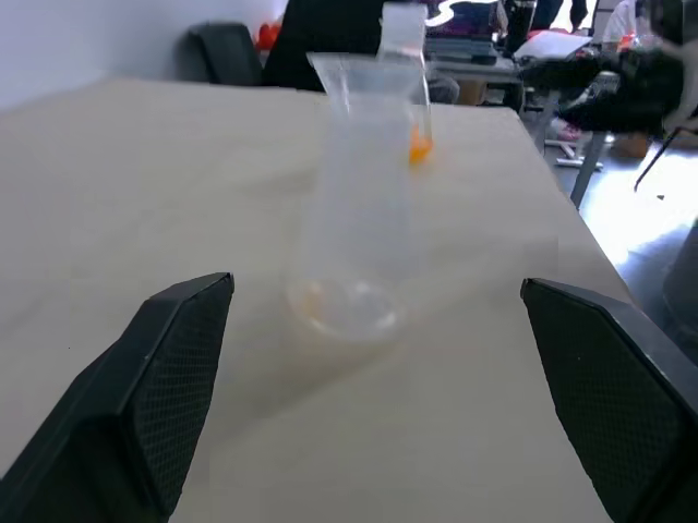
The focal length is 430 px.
> Measure how far pixel (681, 47) and pixel (624, 109) are from each other.
a: 1.2 cm
b: 4.8 cm
c: 2.4 cm
b
> What distance separates pixel (624, 109) from the camera?
a: 51.3 cm
b: 30.6 cm
c: 85.8 cm
d: 143.6 cm
b
> Which has more distance from the camera: pixel (681, 47) or pixel (633, 498)?
a: pixel (681, 47)
b: pixel (633, 498)
a
> Which object, pixel (582, 256) or pixel (660, 499), has more distance to the camera?
a: pixel (582, 256)
b: pixel (660, 499)
a
> How far away from the viewer does pixel (596, 295) sit?
a: 8.1 cm
b: 5.6 cm
c: 3.9 cm
a
> How far away does pixel (593, 311) sit from the point where this was shot?
a: 7.5 cm
b: 12.7 cm
a
